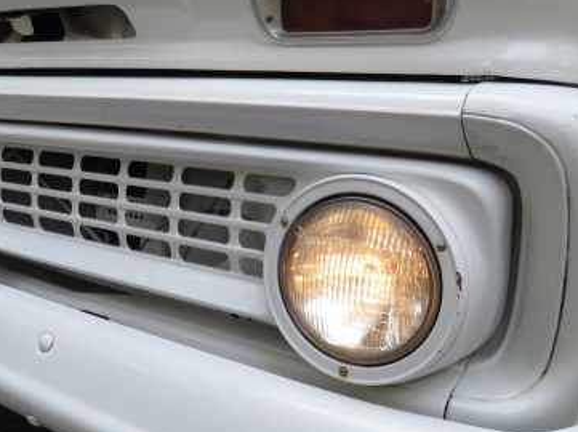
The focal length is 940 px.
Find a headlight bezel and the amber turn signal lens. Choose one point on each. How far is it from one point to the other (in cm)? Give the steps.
Headlight bezel: pixel (441, 256), depth ≈ 107.6 cm
Amber turn signal lens: pixel (359, 7), depth ≈ 117.2 cm
Gap in the image plane ≈ 31.5 cm
Depth gap = 117.2 - 107.6 = 9.6 cm
Distance = √(gap in the image plane² + depth gap²) = √(31.5² + 9.6²) = 32.9 cm
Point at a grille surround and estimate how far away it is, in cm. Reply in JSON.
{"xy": [72, 191], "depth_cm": 143.1}
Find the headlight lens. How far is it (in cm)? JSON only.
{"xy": [359, 280], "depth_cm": 112.3}
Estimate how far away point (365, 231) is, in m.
1.122
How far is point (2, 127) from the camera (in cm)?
151.0
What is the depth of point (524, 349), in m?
1.108
